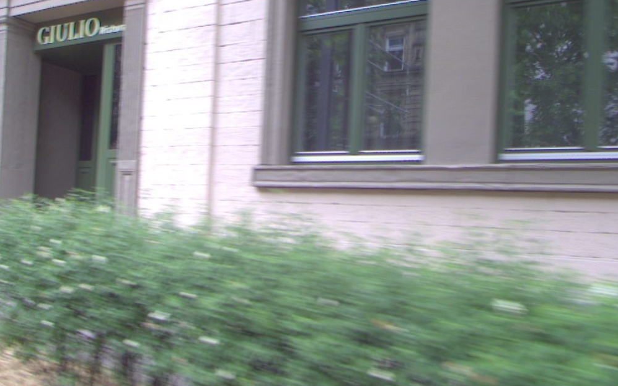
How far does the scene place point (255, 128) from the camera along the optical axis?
19.5ft

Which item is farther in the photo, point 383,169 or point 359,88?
point 359,88

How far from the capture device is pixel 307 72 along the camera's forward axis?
6279mm

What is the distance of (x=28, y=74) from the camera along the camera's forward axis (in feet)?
26.2

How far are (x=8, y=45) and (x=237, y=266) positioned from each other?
269 inches

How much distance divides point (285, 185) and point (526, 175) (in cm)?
207

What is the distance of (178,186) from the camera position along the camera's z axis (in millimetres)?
6258

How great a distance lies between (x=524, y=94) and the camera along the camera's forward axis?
5335mm

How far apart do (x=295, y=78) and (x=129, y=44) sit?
205 centimetres

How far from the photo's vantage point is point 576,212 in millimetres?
4610

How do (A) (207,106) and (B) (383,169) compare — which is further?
(A) (207,106)

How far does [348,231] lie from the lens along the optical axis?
543cm

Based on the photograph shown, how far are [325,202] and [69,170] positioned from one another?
500 cm

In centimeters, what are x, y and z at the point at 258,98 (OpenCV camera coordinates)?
(-49, -87, 594)

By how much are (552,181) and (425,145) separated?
1.00m

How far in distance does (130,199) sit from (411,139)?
302 cm

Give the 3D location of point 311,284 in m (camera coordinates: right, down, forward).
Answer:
(0.01, 0.30, 2.10)

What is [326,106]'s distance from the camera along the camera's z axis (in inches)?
244

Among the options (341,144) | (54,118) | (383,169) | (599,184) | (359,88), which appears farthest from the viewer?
(54,118)

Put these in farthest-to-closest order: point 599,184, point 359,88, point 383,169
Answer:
point 359,88 > point 383,169 > point 599,184

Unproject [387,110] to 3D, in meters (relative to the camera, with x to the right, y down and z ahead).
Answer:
(0.74, -0.75, 5.95)

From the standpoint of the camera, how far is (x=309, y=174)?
5541 mm
